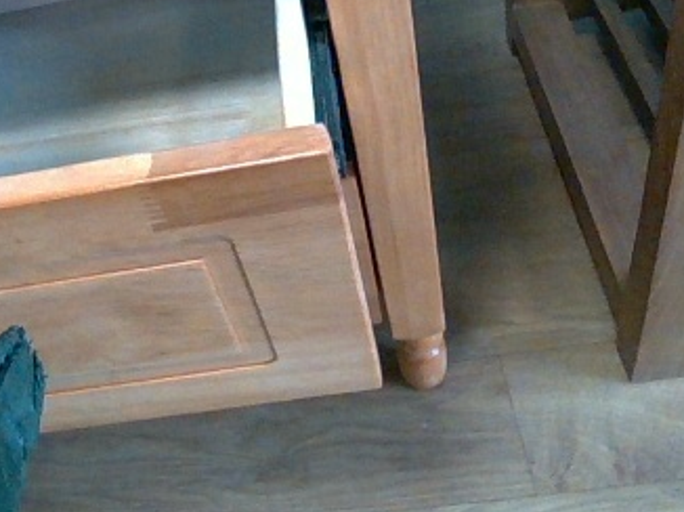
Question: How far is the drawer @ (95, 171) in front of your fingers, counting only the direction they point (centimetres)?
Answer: The along-axis distance from the fingertips to the drawer @ (95, 171) works out to 15.0 cm.

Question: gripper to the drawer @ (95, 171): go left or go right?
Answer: With respect to the fingers, the drawer @ (95, 171) is located on the left.

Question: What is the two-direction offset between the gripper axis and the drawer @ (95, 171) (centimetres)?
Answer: In the end effector's frame, pointing the fingers straight at the drawer @ (95, 171) calls for a shift of 7.0 cm to the left and 6.5 cm down.

